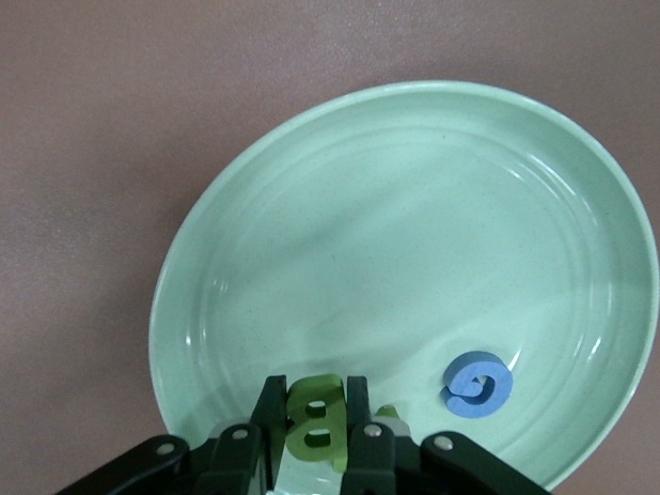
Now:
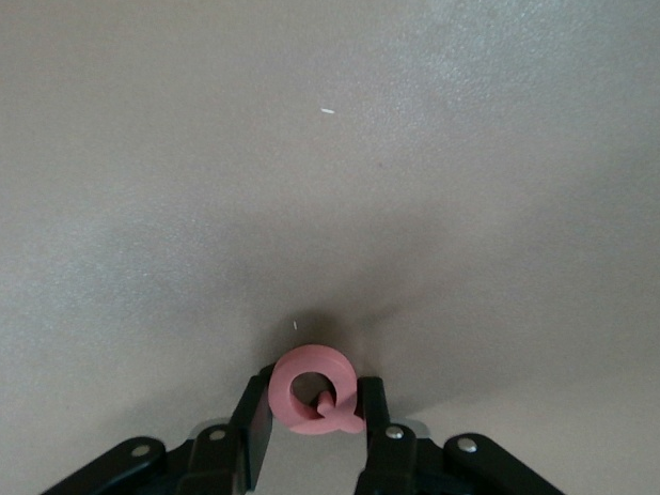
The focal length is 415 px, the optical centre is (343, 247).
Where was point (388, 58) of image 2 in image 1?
out of view
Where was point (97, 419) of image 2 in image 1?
out of view
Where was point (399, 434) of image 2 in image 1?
on the gripper
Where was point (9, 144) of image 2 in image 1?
out of view
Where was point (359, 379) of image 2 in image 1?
on the gripper
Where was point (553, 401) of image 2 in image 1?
out of view
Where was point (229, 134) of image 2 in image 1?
out of view
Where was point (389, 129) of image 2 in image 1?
out of view
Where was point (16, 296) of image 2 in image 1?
out of view
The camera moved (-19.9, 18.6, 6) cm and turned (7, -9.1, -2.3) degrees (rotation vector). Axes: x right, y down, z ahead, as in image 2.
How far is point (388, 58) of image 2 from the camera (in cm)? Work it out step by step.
Match in image 1: out of view, so can't triangulate
Depth ≈ 13.5 cm
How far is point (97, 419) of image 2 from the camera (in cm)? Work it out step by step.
Match in image 1: out of view, so can't triangulate
Depth ≈ 16.6 cm
